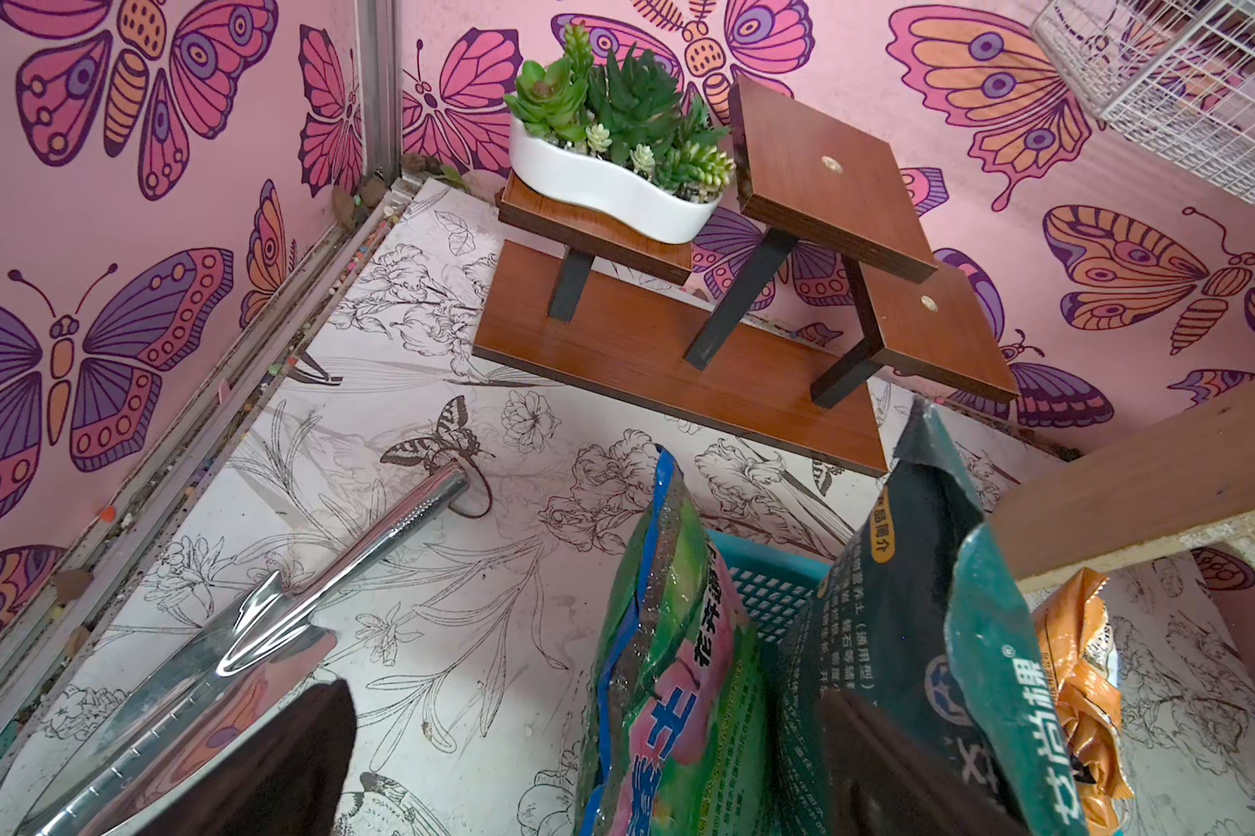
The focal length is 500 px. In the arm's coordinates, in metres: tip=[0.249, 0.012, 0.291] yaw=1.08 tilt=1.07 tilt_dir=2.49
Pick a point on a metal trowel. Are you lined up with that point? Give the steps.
Metal trowel: pixel (259, 646)
Spot straight below the gripper: (462, 761)
Offset right in the picture ≈ -0.130 m
Offset up in the picture ≈ 0.054 m
Picture right, in the arm's axes = (cos(yaw), sin(yaw)) = (cos(1.08), sin(1.08)) = (0.471, 0.882)
Picture up, in the arm's axes = (-sin(yaw), cos(yaw)) = (-0.882, 0.471)
Move = offset right × picture right + offset up × picture up = -0.130 × (0.471, 0.882) + 0.054 × (-0.882, 0.471) = (-0.109, -0.089) m
Goal = tip + move = (0.249, 0.012) + (-0.109, -0.089) = (0.140, -0.077) m
Distance to move = √((-0.109)² + (-0.089)²) = 0.141 m
Lined up (within 0.02 m)? 0.141 ≥ 0.02, so no
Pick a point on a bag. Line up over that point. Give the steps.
Bag: pixel (672, 794)
Spot straight below the gripper: (462, 761)
Offset right in the picture ≈ 0.078 m
Offset up in the picture ≈ -0.015 m
Picture right, in the arm's axes = (cos(yaw), sin(yaw)) = (cos(1.08), sin(1.08)) = (0.471, 0.882)
Picture up, in the arm's axes = (-sin(yaw), cos(yaw)) = (-0.882, 0.471)
Move = offset right × picture right + offset up × picture up = 0.078 × (0.471, 0.882) + (-0.015) × (-0.882, 0.471) = (0.050, 0.062) m
Goal = tip + move = (0.249, 0.012) + (0.050, 0.062) = (0.299, 0.074) m
Distance to move = √(0.050² + 0.062²) = 0.080 m
Lined up already (within 0.02 m)? 0.080 ≥ 0.02, so no
